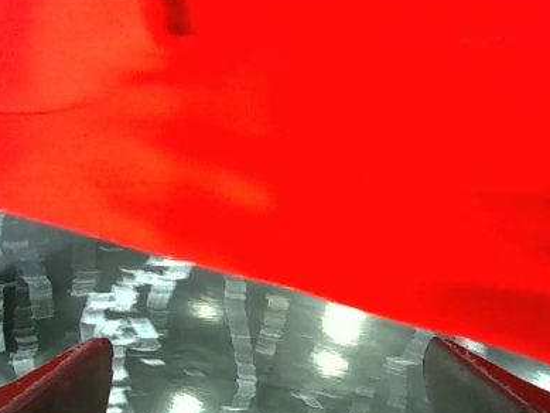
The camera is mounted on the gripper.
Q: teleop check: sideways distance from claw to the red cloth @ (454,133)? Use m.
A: For the fingers to line up with the red cloth @ (454,133), the hand should shift 0.061 m right.
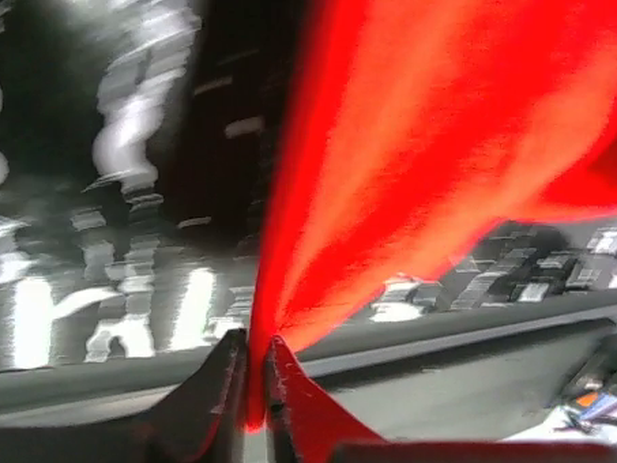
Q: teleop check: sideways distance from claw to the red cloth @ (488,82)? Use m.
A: For the fingers to line up with the red cloth @ (488,82), the hand should shift 0.067 m right.
